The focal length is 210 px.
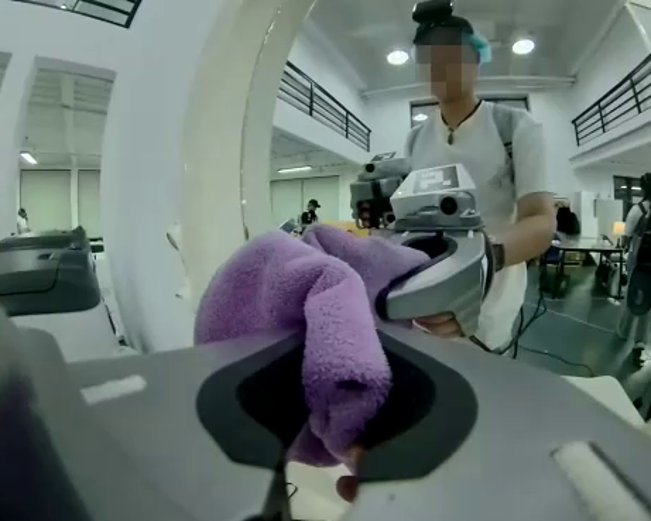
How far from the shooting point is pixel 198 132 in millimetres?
144

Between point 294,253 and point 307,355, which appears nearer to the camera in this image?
point 307,355

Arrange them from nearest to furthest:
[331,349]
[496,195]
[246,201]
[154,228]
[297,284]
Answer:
[331,349] < [297,284] < [246,201] < [154,228] < [496,195]

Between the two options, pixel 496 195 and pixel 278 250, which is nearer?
pixel 278 250

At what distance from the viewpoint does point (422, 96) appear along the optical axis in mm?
4371

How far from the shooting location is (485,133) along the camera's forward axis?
14.64 inches

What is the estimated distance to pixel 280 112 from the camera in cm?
280.2

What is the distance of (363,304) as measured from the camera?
9.2 centimetres

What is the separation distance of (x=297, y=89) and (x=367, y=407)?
13.714 feet

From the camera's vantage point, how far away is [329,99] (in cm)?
369.0

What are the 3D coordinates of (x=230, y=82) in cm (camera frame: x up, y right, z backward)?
(14.3, -8.3, -13.2)

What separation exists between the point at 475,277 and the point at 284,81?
155.76 inches

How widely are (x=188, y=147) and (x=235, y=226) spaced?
8.0 centimetres

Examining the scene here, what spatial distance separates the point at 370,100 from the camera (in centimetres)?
498.7

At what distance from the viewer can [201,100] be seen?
0.136 m

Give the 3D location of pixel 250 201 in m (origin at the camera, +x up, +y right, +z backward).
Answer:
(0.048, -0.063, -0.169)

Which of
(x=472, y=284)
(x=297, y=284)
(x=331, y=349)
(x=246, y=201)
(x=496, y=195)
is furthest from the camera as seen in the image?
(x=496, y=195)

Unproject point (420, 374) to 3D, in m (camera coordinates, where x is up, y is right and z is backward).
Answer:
(-0.040, 0.031, -0.067)

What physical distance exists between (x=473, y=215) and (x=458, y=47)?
0.472 meters

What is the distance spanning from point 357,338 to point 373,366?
0.039ft

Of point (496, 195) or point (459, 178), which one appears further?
point (496, 195)

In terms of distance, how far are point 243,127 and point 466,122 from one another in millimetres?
535

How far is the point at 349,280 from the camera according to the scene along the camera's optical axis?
0.100 m
